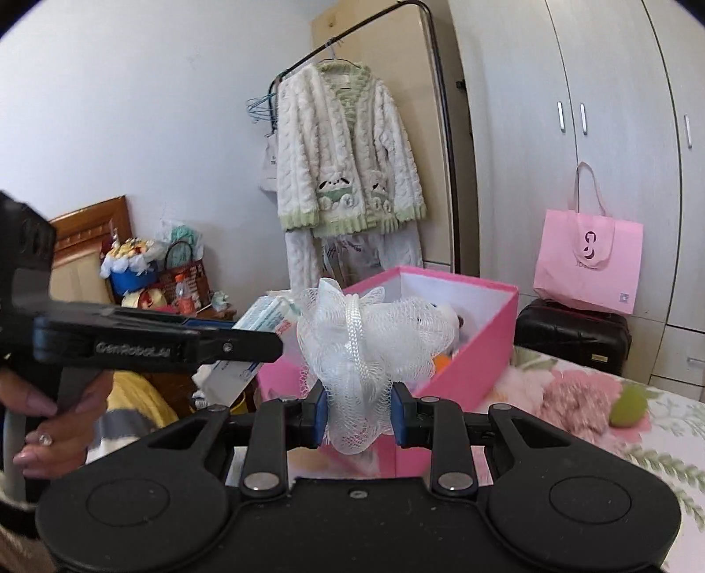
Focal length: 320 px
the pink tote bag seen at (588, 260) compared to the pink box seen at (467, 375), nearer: pink box
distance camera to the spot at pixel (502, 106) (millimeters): 825
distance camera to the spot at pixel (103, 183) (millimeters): 1015
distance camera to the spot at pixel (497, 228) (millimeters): 1014
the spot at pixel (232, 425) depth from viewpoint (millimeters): 89
